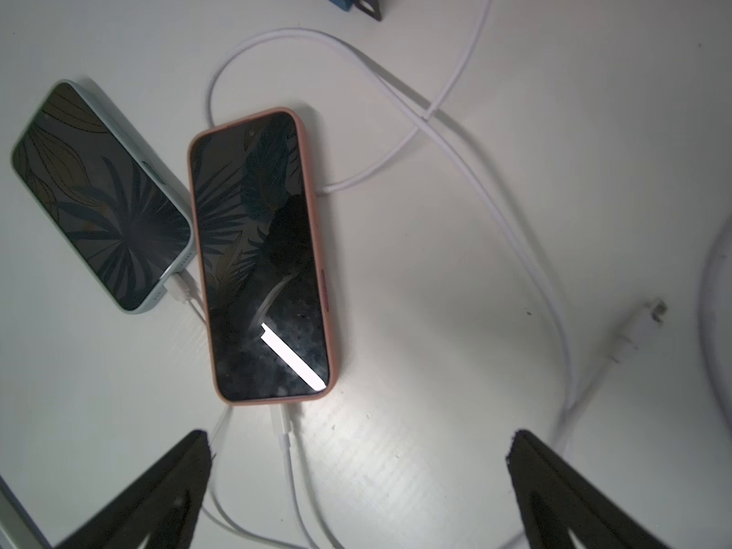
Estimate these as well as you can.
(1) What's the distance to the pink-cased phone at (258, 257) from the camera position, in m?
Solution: 0.173 metres, roughly.
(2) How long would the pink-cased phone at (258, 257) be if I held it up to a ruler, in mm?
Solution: I make the pink-cased phone at (258, 257) about 151 millimetres.
